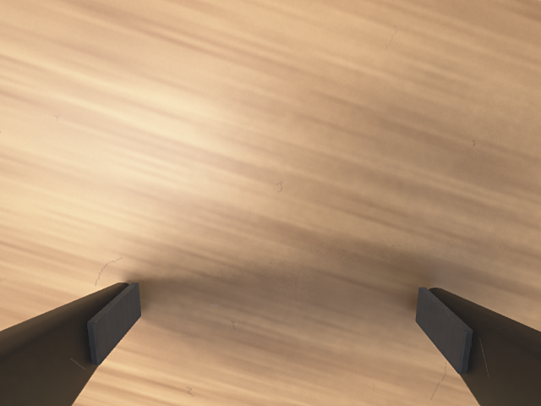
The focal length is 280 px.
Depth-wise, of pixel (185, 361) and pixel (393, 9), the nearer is pixel (393, 9).
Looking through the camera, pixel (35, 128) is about 9.0 centimeters away.
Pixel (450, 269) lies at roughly 9.6 centimeters from the camera.
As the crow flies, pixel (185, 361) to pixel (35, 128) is 9.6 centimeters.
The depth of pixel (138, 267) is 9.9 centimeters.
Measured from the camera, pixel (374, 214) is 9.3 centimeters away.
